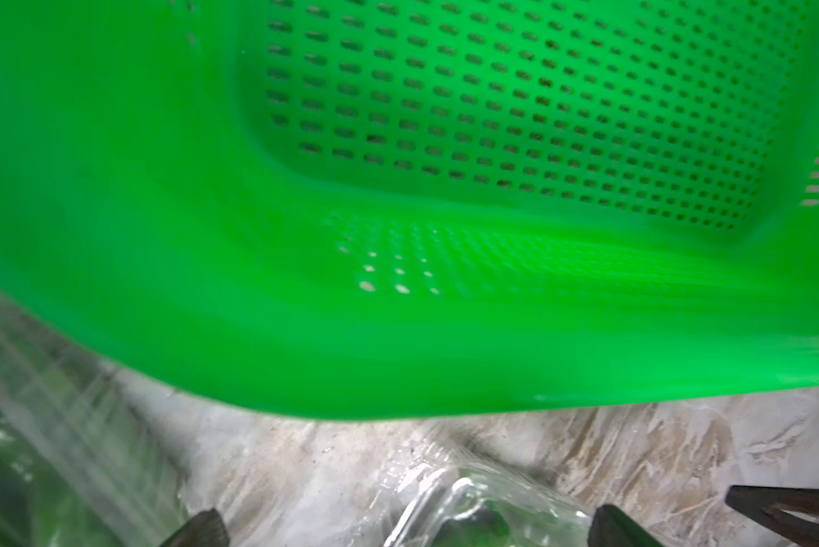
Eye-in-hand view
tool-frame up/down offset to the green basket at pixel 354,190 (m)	up 0.061
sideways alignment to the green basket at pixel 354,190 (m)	left 0.021
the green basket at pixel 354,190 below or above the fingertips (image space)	above
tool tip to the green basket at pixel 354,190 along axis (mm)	84
